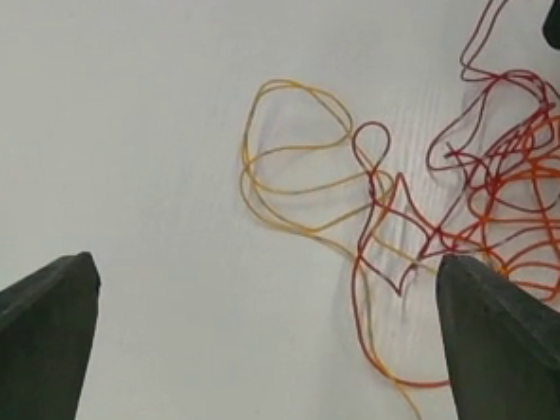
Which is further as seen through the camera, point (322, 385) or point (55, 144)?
point (55, 144)

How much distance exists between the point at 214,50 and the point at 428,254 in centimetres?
17.1

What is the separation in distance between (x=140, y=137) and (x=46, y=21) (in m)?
0.109

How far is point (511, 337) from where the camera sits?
10.2cm

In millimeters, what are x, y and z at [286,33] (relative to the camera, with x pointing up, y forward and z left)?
(101, 419, -4)

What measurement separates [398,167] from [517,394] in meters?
0.282

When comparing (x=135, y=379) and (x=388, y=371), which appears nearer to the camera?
(x=388, y=371)

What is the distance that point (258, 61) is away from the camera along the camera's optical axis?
41.6 centimetres

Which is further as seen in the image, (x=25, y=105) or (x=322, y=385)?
(x=25, y=105)

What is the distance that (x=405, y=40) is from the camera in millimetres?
403

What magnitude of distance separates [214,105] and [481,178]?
0.491 ft

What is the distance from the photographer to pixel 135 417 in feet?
1.174

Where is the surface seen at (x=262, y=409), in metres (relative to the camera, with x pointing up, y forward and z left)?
(-0.093, 0.348, 0.008)

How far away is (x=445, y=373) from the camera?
0.337 metres

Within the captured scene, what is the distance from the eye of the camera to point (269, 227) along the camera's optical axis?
1.243 feet

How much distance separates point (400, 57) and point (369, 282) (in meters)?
0.127

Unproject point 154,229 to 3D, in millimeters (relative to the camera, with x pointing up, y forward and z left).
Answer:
(-10, 391, 66)

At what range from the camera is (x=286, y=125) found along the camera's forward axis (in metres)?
0.398

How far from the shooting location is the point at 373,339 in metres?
0.349

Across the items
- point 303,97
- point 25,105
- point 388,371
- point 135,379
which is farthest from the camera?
point 25,105

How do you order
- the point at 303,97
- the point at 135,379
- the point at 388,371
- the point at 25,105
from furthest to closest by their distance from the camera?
the point at 25,105
the point at 303,97
the point at 135,379
the point at 388,371

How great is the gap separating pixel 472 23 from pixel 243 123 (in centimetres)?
13.6

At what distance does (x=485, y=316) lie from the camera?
4.59 inches
